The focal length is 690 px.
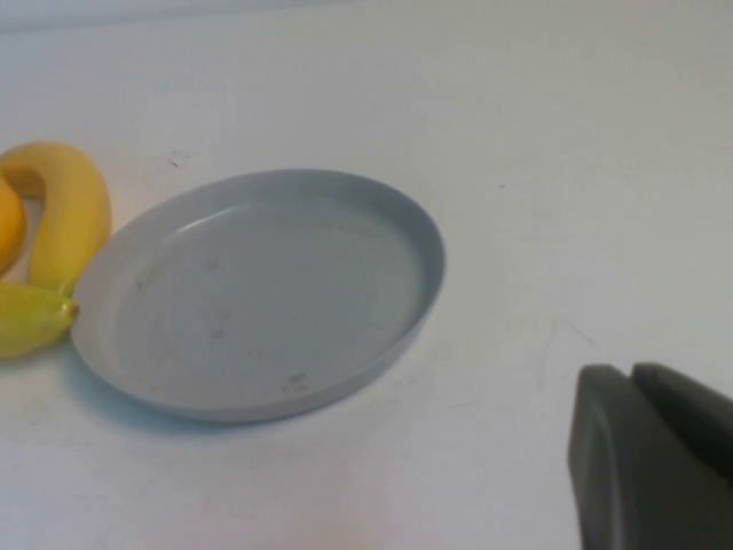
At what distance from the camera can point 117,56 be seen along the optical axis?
2.172ft

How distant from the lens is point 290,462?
28.3cm

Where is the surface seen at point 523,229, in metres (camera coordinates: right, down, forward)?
(0.089, -0.034, 0.389)

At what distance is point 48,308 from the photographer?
324 millimetres

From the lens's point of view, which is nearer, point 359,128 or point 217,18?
point 359,128

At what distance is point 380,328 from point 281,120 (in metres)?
0.249

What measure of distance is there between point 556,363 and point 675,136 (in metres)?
0.223

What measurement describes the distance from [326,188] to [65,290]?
156mm

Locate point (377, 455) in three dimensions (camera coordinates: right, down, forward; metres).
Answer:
(0.005, 0.067, 0.281)

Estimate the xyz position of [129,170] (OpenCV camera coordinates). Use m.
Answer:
(-0.163, -0.083, 0.486)

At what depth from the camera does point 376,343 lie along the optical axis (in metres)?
0.326

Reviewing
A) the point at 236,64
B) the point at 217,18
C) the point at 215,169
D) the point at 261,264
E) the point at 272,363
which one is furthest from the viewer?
the point at 217,18

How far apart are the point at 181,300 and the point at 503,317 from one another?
0.166 meters

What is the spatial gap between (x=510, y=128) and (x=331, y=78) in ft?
0.561

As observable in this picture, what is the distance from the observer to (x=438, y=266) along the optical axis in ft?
1.180

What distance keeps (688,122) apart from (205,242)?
1.057ft

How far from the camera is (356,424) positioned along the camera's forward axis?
0.965 ft

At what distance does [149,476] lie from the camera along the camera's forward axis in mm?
285

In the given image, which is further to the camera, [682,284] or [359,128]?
[359,128]

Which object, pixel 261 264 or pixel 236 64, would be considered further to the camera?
pixel 236 64

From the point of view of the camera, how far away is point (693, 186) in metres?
0.405

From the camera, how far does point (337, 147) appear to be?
0.483 metres

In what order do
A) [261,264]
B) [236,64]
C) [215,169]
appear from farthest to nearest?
[236,64] > [215,169] > [261,264]
